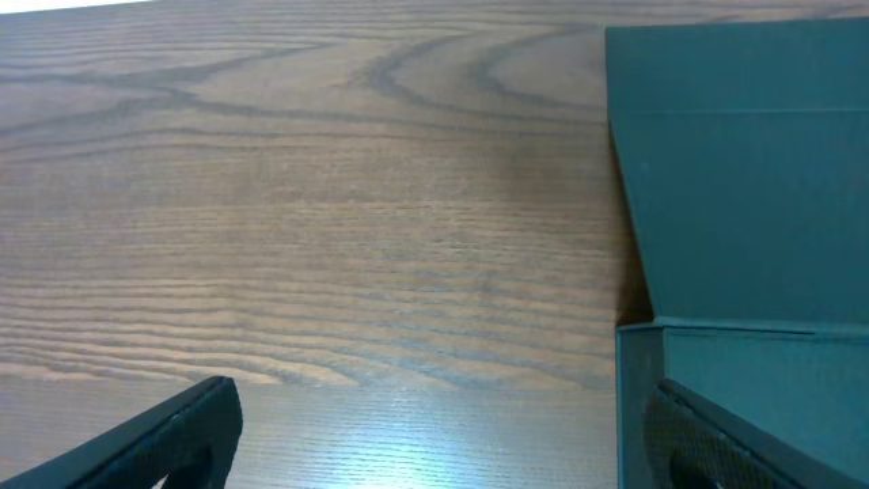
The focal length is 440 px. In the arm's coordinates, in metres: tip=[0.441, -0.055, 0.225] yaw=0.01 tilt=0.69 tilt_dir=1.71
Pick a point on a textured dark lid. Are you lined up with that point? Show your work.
Textured dark lid: at (740, 95)
Going straight down, the gripper lands at: (468, 362)
Error right in the picture ≈ 0.211 m
Error up in the picture ≈ 0.202 m
Picture right, in the arm's axes = (cos(yaw), sin(yaw)) = (cos(0.01), sin(0.01)) = (1.000, 0.010)
Picture up, in the arm's axes = (-sin(yaw), cos(yaw)) = (-0.010, 1.000)
Move = error right · picture right + error up · picture up = 0.211 · (1.000, 0.010) + 0.202 · (-0.010, 1.000) = (0.209, 0.204) m
Goal = tip + move = (0.441, -0.055) + (0.209, 0.204) = (0.650, 0.149) m
Distance to move = √(0.209² + 0.204²) = 0.292 m
Lined up (within 0.02 m)? 0.292 ≥ 0.02, so no
